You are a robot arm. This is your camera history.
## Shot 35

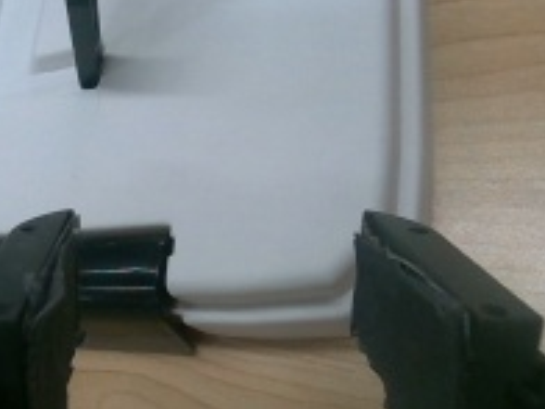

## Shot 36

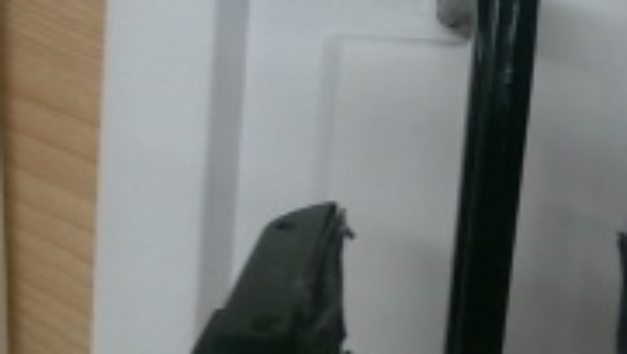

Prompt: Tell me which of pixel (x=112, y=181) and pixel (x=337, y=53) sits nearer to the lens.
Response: Pixel (x=337, y=53).

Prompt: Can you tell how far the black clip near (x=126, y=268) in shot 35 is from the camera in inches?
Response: 6 inches.

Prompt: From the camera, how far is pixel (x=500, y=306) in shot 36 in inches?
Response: 4 inches.

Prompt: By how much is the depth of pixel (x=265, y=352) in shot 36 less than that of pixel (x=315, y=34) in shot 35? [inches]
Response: 3 inches.

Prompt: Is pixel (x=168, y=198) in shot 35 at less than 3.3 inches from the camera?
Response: No.

